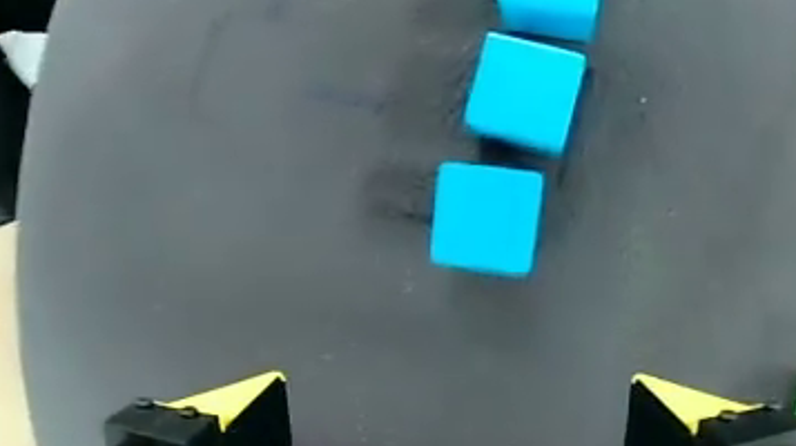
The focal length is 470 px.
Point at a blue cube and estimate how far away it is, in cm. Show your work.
Position in the image: (487, 206)
Edges: (432, 212), (536, 225)
Apparent size = √((536 − 432)² + (225 − 212)²) = 105 px
True size ≈ 3.1 cm
Distance from the camera = focal length × true size ÷ apparent size = 470 × 3.1 ÷ 105 = 13.9 cm
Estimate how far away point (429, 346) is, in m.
0.17
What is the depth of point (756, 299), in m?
0.15
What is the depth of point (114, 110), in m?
0.20
